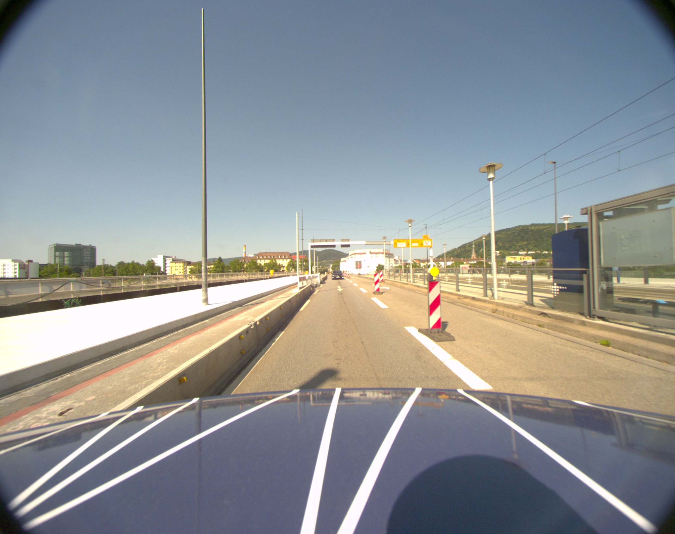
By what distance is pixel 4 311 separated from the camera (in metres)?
7.55

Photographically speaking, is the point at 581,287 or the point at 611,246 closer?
the point at 611,246

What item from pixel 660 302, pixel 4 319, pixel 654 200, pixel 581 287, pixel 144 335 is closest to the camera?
pixel 654 200

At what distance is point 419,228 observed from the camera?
34459 mm

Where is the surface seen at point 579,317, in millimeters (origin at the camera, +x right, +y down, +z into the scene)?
(5333, 1064, 5262)

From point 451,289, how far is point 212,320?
454 inches

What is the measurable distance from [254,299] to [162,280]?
6248 millimetres

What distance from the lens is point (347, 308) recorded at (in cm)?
956

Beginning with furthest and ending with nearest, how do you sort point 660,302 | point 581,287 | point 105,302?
1. point 105,302
2. point 660,302
3. point 581,287

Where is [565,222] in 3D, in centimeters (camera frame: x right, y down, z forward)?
(1567, -324, 1640)

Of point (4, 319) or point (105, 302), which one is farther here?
point (105, 302)

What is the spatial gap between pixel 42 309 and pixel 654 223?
16596 mm

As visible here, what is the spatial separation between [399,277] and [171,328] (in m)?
19.6

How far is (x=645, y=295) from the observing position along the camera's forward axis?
10203 millimetres

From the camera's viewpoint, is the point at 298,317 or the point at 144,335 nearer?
the point at 144,335

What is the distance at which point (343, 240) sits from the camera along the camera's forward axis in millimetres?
55773

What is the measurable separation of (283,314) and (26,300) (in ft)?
29.6

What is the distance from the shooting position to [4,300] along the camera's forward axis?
7544 mm

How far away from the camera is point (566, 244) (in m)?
5.60

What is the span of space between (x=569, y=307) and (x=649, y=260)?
194 cm

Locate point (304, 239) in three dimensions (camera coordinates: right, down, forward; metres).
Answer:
(-4.91, -4.32, 34.14)

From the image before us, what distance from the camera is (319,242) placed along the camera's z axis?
54.7 m

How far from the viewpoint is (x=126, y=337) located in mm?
5614
